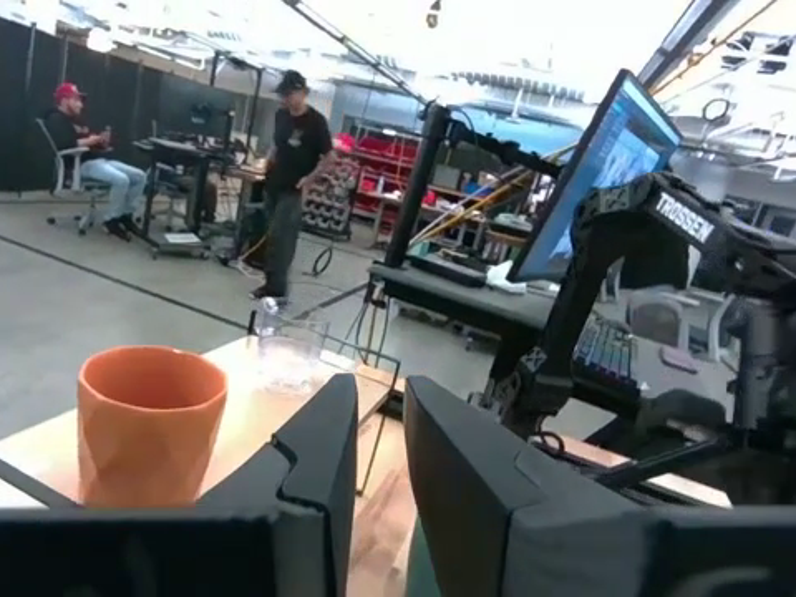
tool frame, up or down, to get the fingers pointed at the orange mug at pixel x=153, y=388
The gripper should go down.

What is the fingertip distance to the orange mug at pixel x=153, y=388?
I estimate 0.273 m.

